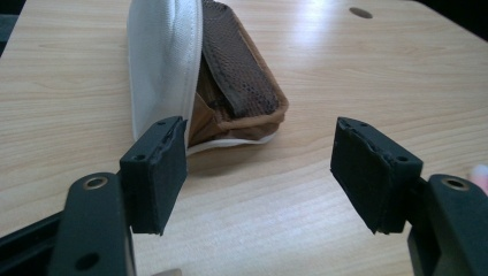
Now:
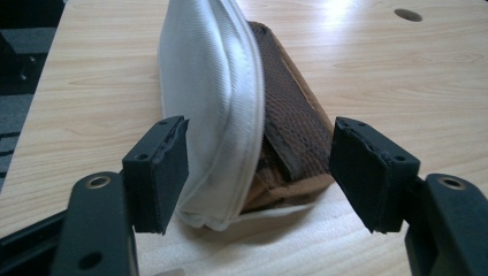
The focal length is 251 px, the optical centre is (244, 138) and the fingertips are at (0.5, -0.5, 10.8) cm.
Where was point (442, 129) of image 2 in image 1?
[376, 100]
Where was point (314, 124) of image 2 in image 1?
[259, 78]
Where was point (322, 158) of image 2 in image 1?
[263, 102]
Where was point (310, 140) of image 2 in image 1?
[253, 88]
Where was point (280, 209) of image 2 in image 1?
[226, 140]
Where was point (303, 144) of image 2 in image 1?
[247, 89]
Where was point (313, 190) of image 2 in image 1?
[254, 125]
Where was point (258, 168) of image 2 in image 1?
[205, 104]
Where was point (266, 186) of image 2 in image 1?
[211, 117]
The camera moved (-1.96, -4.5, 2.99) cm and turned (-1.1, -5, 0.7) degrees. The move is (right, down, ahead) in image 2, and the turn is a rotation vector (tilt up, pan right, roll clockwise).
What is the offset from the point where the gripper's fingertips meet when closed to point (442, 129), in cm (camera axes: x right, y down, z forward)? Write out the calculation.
In image 1: (376, 100)
Lens distortion: small
Without the rotation = (376, 100) rotated by (1.1, 5, -0.7) degrees = (405, 91)
Disparity in y = 91 − 129 = -38 px
Pixels from centre = 91 − 138 = -47 px
Depth = (focal length × move down − pixels from centre × move ahead) ÷ disparity = (251 × (-4.5) − (-47) × 2.99) ÷ (-38) = (-1129.5 − (-140.53)) ÷ (-38) = -988.97 ÷ (-38) = 26.0 cm
Right of the camera ≈ 20.8 cm
Down from the camera ≈ -0.9 cm
Offset = (right, down, depth) − fingertips = (20.8, -0.9, 26.0) − (0.5, -0.5, 10.8) = (20.3, -0.4, 15.2) cm
Between the fingers? no
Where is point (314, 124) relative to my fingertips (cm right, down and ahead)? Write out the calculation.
In image 1: (259, 78)
Lens distortion: small
Without the rotation = (259, 78) rotated by (1.1, 5, -0.7) degrees = (281, 72)
Disparity in y = 72 − 124 = -52 px
Pixels from centre = 72 − 138 = -66 px
Depth = (focal length × move down − pixels from centre × move ahead) ÷ disparity = (251 × (-4.5) − (-66) × 2.99) ÷ (-52) = (-1129.5 − (-197.34)) ÷ (-52) = -932.16 ÷ (-52) = 17.9 cm
Right of the camera = (x − centre x) × depth ÷ focal length = (314 − 244) × 17.9 ÷ 251 = 5.0 cm
Down from the camera = (y − centre y) × depth ÷ focal length = (124 − 138) × 17.9 ÷ 251 = -1.0 cm
Offset = (right, down, depth) − fingertips = (5.0, -1.0, 17.9) − (0.5, -0.5, 10.8) = (4.5, -0.5, 7.1) cm
Between the fingers? no
